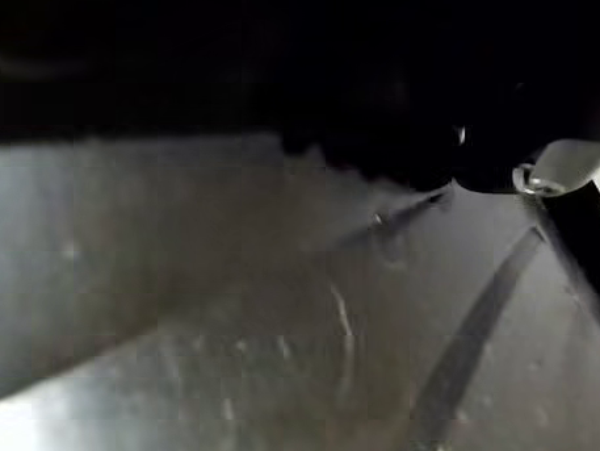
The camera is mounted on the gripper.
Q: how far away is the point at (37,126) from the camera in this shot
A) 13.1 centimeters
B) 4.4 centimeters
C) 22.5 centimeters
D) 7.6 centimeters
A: A
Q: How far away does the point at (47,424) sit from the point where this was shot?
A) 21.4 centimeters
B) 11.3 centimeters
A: B
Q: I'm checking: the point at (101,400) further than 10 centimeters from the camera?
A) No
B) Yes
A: B
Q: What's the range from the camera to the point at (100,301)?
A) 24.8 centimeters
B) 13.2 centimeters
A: B
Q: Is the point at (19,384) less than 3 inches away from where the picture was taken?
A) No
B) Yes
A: A
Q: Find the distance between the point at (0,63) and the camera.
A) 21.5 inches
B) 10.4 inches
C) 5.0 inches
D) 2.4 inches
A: C
